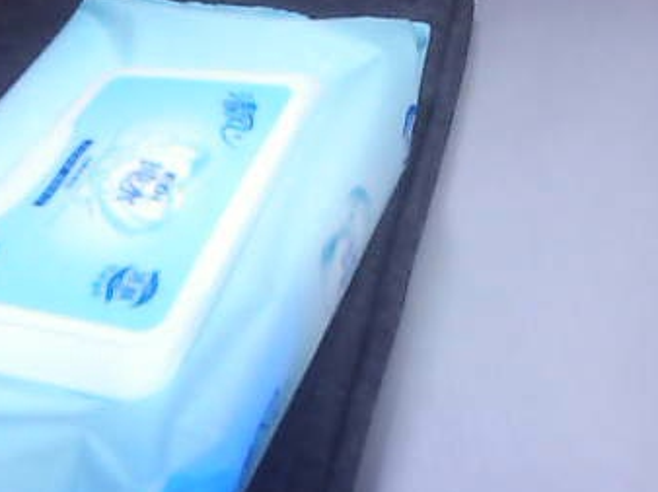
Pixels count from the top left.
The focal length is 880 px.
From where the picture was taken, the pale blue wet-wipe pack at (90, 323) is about 19 centimetres away.
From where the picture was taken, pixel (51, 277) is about 20 centimetres away.
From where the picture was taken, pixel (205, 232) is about 20 centimetres away.
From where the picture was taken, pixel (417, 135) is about 30 centimetres away.
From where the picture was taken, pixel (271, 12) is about 27 centimetres away.
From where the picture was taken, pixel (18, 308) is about 19 centimetres away.
